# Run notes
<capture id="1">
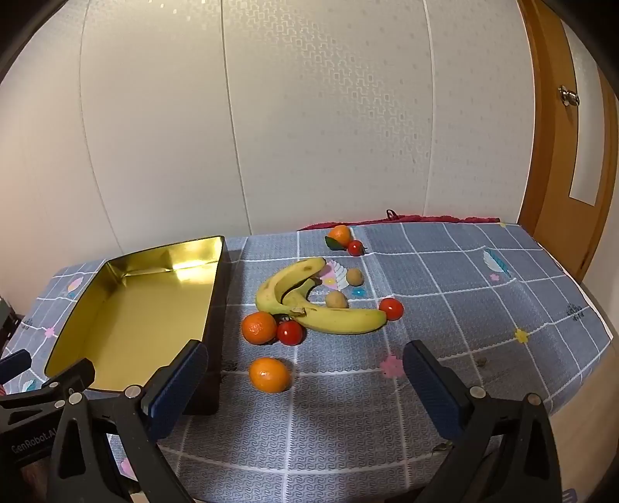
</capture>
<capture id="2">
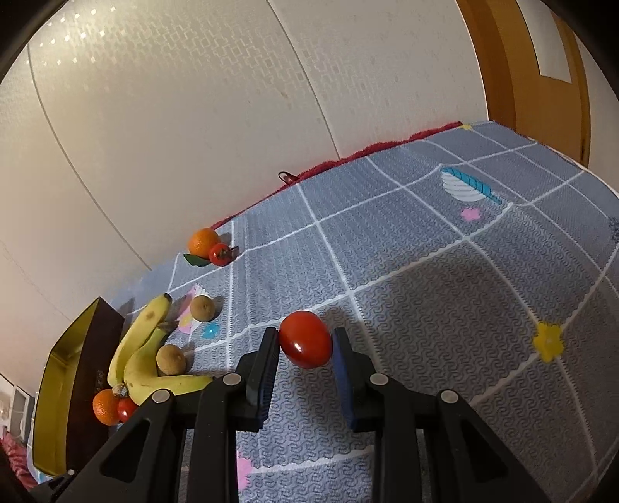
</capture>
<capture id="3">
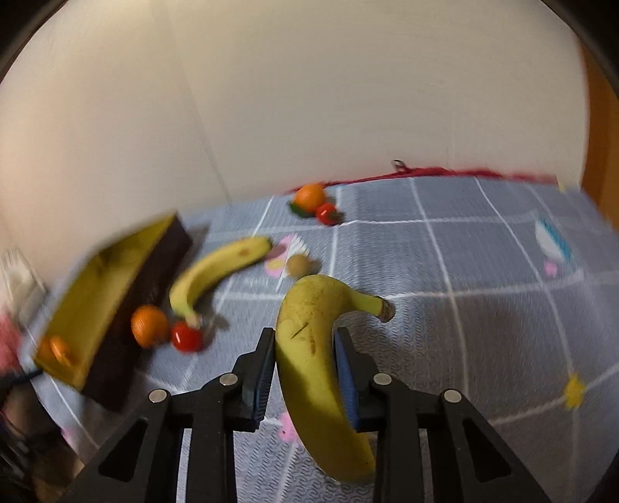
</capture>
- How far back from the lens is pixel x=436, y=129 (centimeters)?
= 27
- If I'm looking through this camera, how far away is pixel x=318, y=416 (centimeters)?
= 9
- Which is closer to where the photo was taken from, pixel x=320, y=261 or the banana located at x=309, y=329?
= banana located at x=309, y=329
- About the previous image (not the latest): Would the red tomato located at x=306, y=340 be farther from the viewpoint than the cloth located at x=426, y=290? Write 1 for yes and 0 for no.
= 0
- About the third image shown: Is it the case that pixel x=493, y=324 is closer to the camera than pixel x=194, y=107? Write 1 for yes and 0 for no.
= 1
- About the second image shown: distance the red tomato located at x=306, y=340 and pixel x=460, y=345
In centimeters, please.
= 9
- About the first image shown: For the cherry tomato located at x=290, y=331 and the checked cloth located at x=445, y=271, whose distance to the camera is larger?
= checked cloth
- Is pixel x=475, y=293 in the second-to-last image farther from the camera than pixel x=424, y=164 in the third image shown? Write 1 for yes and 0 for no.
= 0
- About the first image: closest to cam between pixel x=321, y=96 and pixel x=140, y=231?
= pixel x=321, y=96
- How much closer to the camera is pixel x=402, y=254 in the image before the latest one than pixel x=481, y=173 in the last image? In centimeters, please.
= 11
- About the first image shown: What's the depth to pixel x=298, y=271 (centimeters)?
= 33
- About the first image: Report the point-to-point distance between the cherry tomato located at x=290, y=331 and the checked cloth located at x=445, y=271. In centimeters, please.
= 27
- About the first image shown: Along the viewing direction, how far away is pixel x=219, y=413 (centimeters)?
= 20
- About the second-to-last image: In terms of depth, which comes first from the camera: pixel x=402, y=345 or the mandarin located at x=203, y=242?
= pixel x=402, y=345
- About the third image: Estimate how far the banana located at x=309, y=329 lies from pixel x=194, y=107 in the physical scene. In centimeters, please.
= 41
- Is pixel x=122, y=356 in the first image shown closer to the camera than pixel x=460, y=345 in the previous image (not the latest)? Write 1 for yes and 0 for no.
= 0
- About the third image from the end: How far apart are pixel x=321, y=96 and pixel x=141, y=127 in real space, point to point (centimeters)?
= 38
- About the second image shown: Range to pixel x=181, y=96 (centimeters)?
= 23
